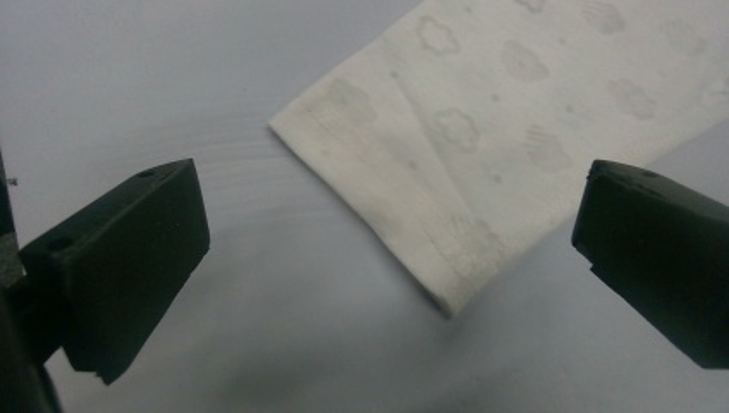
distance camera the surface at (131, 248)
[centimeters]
approx. 6.3 centimeters
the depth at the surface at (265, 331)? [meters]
approx. 0.114 meters
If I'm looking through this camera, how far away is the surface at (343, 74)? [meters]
approx. 0.135 meters
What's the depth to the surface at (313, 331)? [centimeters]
approx. 11.5 centimeters
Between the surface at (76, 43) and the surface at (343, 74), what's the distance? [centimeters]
approx. 9.4 centimeters
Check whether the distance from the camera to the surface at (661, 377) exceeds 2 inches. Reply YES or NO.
YES
